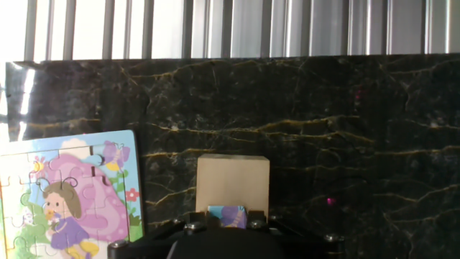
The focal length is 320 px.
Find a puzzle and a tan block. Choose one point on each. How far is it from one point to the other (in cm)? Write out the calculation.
Puzzle: at (70, 211), depth: about 31.5 cm
Tan block: at (232, 175), depth: about 25.9 cm
Offset across the image: about 16.2 cm
Depth offset = 31.5 - 25.9 = 5.6 cm
Total distance = sqrt(offset across the image^2 + depth offset^2) = sqrt(16.2^2 + 5.6^2) = 17.1 cm
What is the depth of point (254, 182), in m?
0.258
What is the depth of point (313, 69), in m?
0.322
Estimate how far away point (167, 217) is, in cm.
31.8
